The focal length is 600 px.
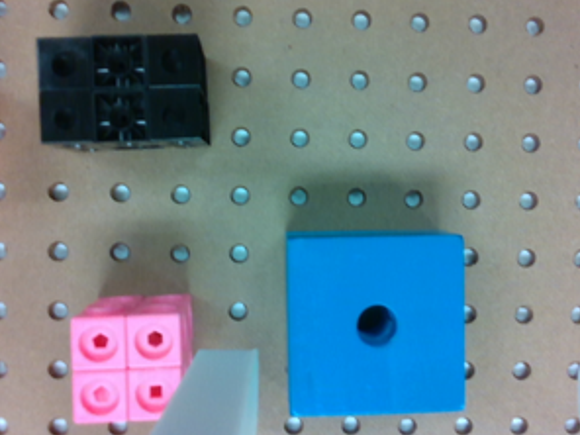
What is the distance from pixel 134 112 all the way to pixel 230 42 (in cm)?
6.0

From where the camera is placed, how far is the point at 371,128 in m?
0.26

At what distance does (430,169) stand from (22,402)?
7.93 inches

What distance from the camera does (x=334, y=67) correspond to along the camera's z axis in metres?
0.26

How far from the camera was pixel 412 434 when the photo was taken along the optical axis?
0.27 metres

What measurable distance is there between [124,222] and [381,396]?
12.7 cm

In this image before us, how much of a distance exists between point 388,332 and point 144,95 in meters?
0.13

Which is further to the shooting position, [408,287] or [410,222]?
[410,222]

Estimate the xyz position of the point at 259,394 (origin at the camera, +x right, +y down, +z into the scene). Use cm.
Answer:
(-1.3, 7.7, 26.4)

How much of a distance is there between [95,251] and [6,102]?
0.07 metres

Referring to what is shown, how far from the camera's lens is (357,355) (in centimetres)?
23.3

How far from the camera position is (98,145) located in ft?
0.75

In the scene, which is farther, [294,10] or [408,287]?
[294,10]

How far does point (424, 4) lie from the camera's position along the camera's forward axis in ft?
0.85

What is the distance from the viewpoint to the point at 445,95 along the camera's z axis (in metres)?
0.26

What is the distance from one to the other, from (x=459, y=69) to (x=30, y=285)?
20.5cm

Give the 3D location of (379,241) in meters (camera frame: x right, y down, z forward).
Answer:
(0.034, 0.009, 0.232)

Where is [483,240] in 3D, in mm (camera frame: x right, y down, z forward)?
(85, 10, 266)

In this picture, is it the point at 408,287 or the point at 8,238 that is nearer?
the point at 408,287

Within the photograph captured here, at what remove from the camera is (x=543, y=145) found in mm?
266

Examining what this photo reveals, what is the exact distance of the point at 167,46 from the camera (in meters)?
0.22
